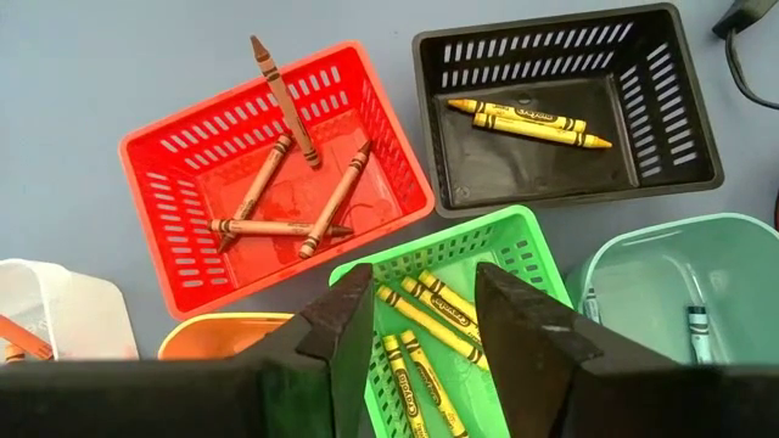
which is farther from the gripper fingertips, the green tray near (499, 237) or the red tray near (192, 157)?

the red tray

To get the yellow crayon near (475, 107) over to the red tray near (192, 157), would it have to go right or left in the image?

left

